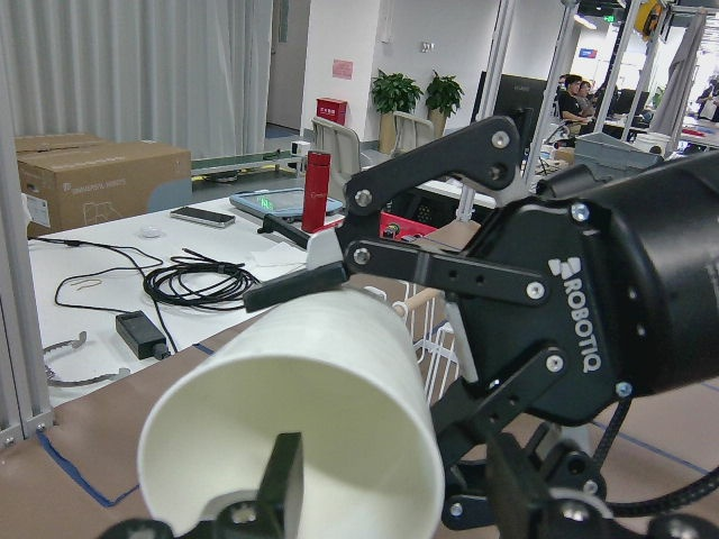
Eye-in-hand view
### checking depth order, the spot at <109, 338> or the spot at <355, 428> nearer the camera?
The spot at <355, 428>

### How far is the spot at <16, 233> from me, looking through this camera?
0.466 metres

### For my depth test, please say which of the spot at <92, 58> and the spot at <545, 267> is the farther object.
The spot at <92, 58>

